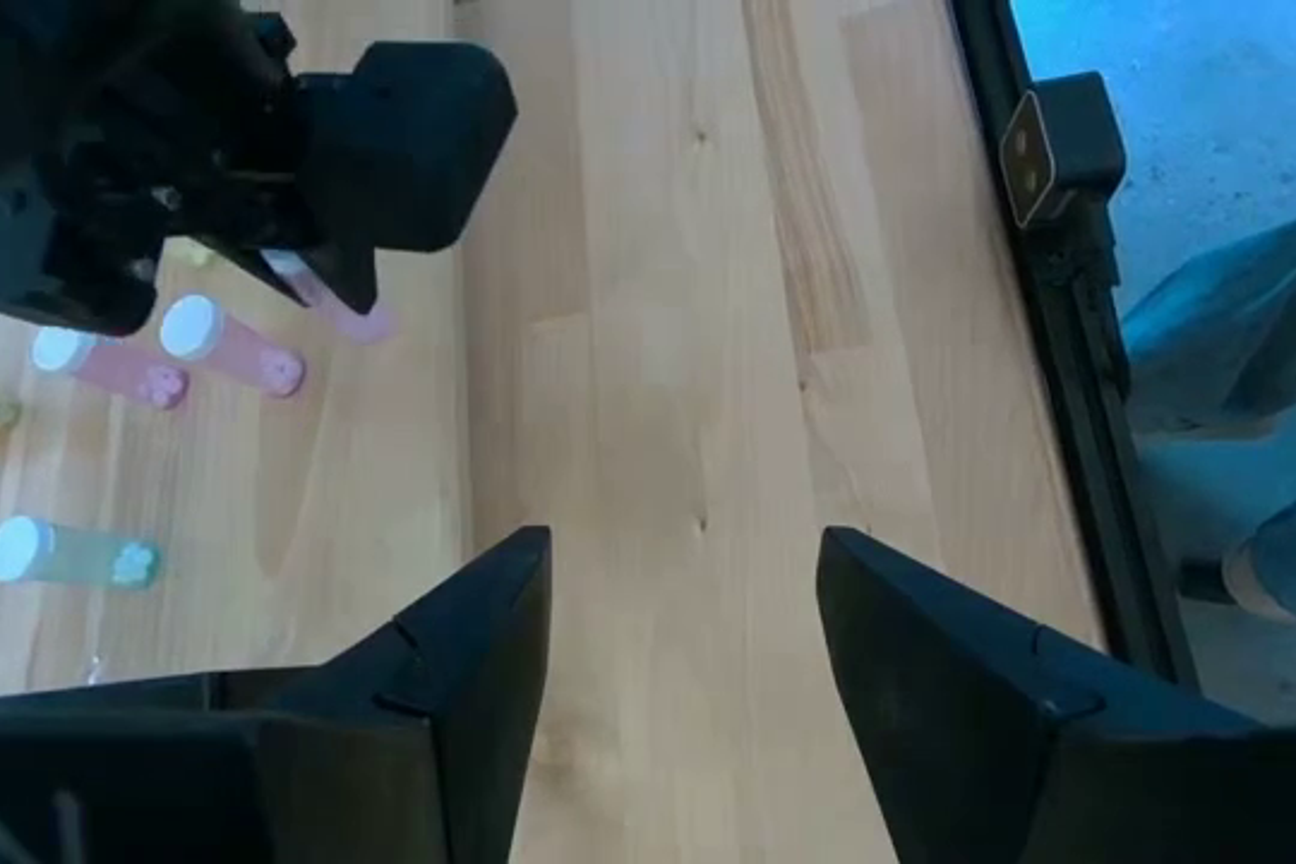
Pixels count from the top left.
how wide would u say the white cap seen at [198, 320] is
Answer in millimeters.

26

Quick check: how far is the white cap seen at [198, 320] from the small bottle seen at [42, 550]? Answer in millimeters.

110

What's the camera's distance to the white cap seen at [198, 320]? Answer in millimeters.

315

For this image, determine the depth of the small bottle seen at [42, 550]. Answer in millimeters.

306

